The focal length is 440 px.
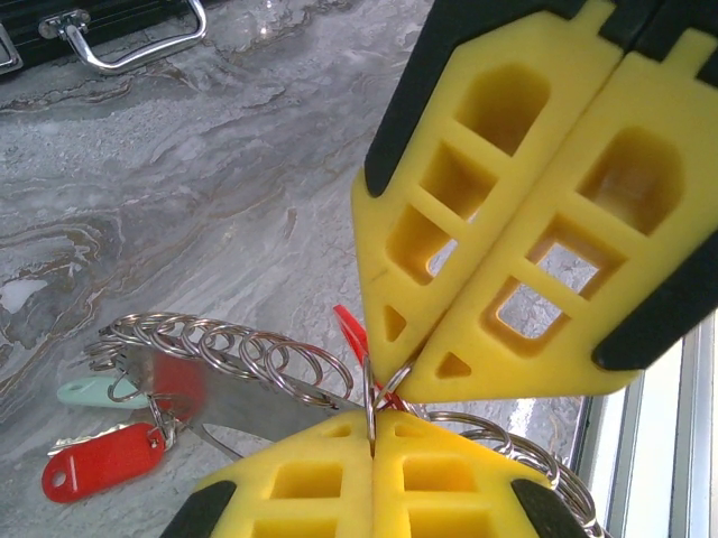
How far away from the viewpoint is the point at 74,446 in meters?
0.19

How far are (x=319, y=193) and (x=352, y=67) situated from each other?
0.477 ft

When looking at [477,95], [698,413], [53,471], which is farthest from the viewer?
[698,413]

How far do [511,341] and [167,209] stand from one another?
252 mm

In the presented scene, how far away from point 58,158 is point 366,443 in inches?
11.83

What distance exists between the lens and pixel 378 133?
0.07m

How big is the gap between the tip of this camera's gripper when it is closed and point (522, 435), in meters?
0.16

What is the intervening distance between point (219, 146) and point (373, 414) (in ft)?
0.88

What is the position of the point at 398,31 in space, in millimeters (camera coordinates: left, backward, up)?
(-32, -410, 223)

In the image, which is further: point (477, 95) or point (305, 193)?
point (305, 193)

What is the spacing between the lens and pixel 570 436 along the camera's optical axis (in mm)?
226

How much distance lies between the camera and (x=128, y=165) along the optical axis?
284 mm

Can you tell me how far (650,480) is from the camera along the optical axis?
0.720ft

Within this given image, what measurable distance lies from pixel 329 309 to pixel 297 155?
12.2 cm

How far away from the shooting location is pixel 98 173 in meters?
0.28

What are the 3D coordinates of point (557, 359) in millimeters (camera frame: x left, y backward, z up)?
(-27, -61, -12)

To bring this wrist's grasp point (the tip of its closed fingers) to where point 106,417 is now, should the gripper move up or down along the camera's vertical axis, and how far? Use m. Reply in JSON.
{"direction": "down", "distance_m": 0.034}

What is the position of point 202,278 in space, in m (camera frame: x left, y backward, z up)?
(0.091, -0.247, -0.005)

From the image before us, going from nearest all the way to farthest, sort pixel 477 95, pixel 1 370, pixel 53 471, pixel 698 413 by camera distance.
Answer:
pixel 477 95 → pixel 53 471 → pixel 1 370 → pixel 698 413

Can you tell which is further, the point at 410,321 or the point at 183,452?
the point at 183,452

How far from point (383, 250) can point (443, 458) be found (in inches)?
1.39

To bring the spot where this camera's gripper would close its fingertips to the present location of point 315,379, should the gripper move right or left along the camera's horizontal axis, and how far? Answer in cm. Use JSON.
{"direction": "left", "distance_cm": 2.6}

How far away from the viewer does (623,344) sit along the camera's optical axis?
0.06 m

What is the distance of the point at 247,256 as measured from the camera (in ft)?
0.85

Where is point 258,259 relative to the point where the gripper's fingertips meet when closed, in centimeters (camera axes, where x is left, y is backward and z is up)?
(6.3, -16.5, 4.1)

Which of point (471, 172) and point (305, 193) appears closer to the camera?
point (471, 172)

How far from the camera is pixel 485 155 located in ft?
0.20
